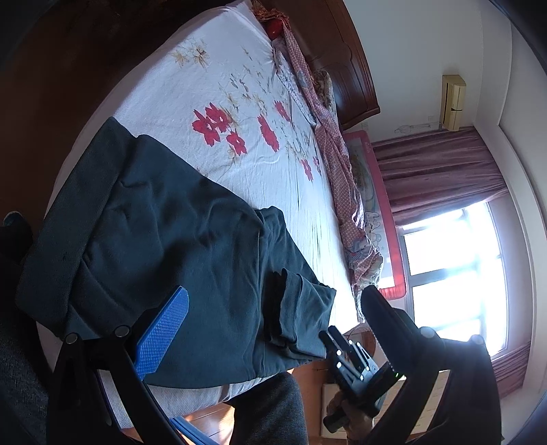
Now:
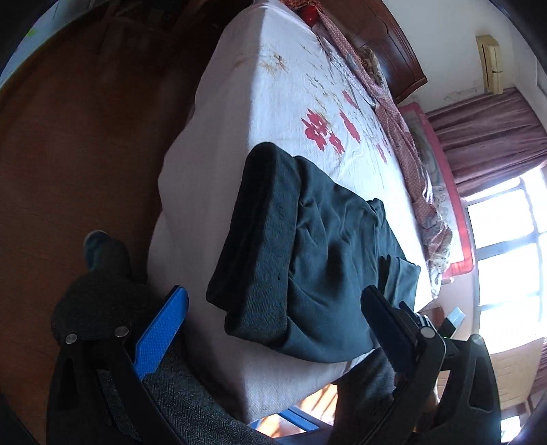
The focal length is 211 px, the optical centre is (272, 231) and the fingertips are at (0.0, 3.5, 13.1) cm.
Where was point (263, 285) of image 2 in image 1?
[42, 259]
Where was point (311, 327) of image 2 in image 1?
[100, 325]
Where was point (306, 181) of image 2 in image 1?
[132, 158]
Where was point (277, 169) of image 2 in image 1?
[95, 139]
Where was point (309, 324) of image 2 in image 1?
[98, 321]
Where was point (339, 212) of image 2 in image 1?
[199, 209]
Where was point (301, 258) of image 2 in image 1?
[101, 244]
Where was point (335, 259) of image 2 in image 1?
[172, 260]
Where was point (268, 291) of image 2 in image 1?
[47, 267]
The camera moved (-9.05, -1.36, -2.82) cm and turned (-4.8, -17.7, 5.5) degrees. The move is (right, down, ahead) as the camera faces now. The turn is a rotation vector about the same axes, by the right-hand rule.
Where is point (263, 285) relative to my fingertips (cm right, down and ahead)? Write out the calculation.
Match in image 1: (42, 259)
Lens distortion: too large to triangulate
Depth by eye ≈ 12.1 cm
Right of the camera = (x − centre x) × depth / focal length = (263 − 272) × 12.1 / 211 = -0.5 cm
Down from the camera = (y − centre y) × depth / focal length = (285 − 231) × 12.1 / 211 = 3.1 cm
From the fingertips = (right, down, depth) − fingertips = (-0.5, 3.1, 12.1) − (0.0, 3.5, 13.1) = (-0.5, -0.4, -1.0) cm
If I closed now, would that point be between the fingertips? yes
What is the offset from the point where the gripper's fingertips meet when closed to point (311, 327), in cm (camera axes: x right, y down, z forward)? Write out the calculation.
Match in image 1: (100, 325)
Lens distortion: too large to triangulate
Depth by eye ≈ 14.4 cm
Right of the camera ≈ 2.9 cm
Down from the camera ≈ 7.1 cm
From the fingertips = (right, down, depth) − fingertips = (2.9, 7.1, 14.4) − (0.0, 3.5, 13.1) = (2.9, 3.6, 1.3) cm
If I closed now, would that point be between the fingertips? no
